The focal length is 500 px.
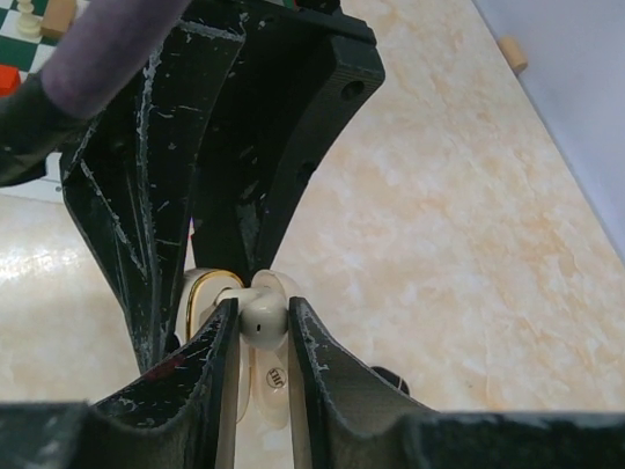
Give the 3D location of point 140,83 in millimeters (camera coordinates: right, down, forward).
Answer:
(-43, -38, 123)

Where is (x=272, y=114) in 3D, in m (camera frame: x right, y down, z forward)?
(-0.013, -0.039, 0.164)

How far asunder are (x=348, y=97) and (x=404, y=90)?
1.583 ft

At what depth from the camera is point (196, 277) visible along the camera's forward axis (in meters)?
0.163

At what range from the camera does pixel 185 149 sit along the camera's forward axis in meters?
0.139

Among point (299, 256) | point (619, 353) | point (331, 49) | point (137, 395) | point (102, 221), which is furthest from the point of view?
point (619, 353)

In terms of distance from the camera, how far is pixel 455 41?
0.686 metres

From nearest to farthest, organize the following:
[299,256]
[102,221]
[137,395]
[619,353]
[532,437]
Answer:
[532,437]
[137,395]
[102,221]
[299,256]
[619,353]

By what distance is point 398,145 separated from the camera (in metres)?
0.566

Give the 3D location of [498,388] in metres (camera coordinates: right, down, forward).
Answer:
(0.170, 0.142, 0.471)

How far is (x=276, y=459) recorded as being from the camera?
1.244ft

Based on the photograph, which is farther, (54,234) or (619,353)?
(619,353)

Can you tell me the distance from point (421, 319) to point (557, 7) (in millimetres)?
463

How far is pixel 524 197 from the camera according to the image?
0.594 meters

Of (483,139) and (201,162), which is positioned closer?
(201,162)

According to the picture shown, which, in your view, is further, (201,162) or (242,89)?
(201,162)

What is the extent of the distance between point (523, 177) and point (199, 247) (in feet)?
1.677

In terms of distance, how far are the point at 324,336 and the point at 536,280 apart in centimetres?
49.6

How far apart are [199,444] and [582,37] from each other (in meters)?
0.724

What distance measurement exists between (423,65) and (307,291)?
0.355 meters

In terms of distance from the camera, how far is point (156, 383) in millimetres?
82

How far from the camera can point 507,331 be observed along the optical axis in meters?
0.503

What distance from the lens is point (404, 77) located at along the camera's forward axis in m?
0.619
